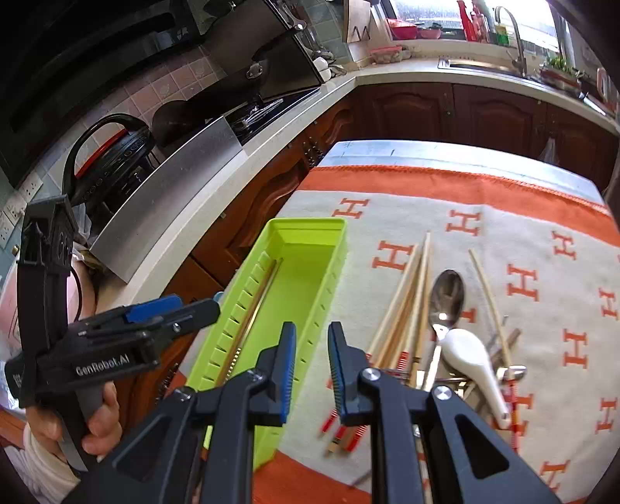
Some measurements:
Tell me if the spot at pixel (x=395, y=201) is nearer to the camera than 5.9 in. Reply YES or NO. NO
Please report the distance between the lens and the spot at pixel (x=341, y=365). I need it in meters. 0.086 m
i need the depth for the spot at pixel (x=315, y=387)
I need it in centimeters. 22.1 cm
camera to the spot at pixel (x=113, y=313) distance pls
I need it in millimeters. 149 mm
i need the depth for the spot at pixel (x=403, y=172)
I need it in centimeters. 37.3 cm
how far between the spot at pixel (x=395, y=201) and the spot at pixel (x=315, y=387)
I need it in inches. 11.1 in
